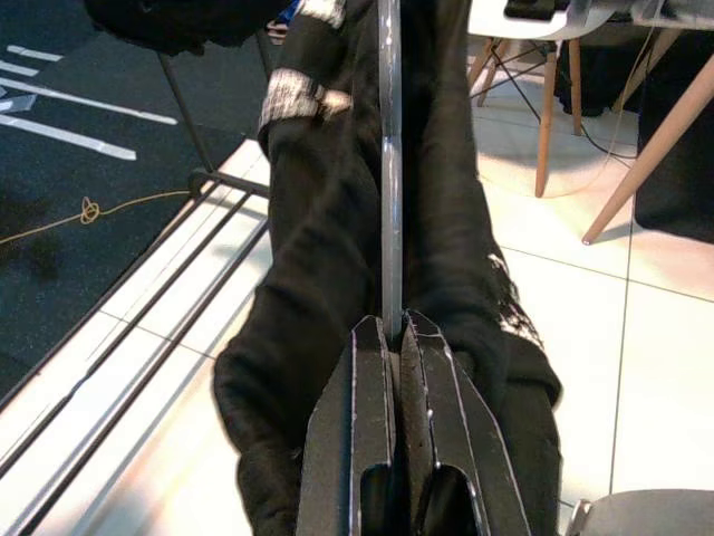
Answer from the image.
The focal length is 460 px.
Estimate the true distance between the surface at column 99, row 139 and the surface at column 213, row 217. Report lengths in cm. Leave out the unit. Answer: 52.4
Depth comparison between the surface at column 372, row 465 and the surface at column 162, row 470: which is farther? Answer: surface at column 162, row 470
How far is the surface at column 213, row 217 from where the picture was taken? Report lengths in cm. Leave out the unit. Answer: 119.6
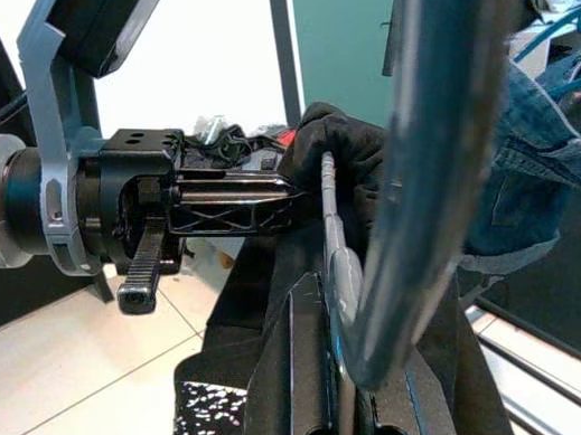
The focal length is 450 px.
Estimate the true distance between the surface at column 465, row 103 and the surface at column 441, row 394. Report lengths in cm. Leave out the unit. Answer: 4.4
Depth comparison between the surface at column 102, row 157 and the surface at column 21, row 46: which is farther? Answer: surface at column 102, row 157
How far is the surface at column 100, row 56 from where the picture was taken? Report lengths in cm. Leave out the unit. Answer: 15.5
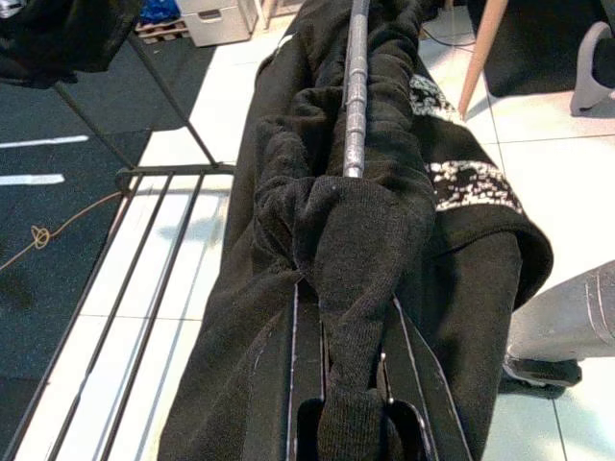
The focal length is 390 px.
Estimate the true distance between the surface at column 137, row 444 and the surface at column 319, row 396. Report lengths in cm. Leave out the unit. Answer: 94.2
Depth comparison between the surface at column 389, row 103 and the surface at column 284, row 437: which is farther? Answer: surface at column 389, row 103
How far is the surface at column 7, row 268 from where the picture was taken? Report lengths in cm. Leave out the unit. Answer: 111.3
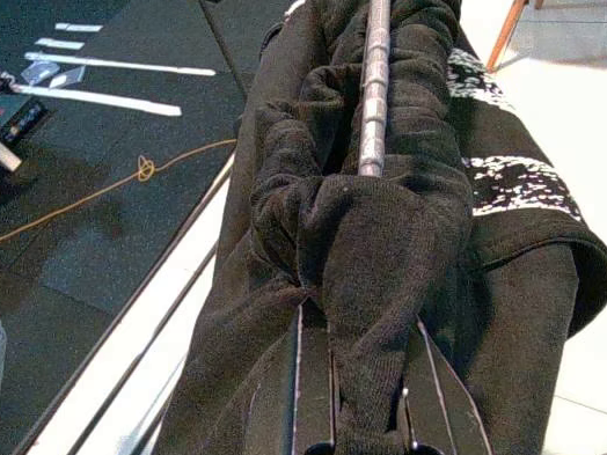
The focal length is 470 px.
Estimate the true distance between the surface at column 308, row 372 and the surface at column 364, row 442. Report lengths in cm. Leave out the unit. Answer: 1.3
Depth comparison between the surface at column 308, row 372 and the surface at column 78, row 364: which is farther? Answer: surface at column 78, row 364
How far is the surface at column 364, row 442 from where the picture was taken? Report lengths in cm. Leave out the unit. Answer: 6.5
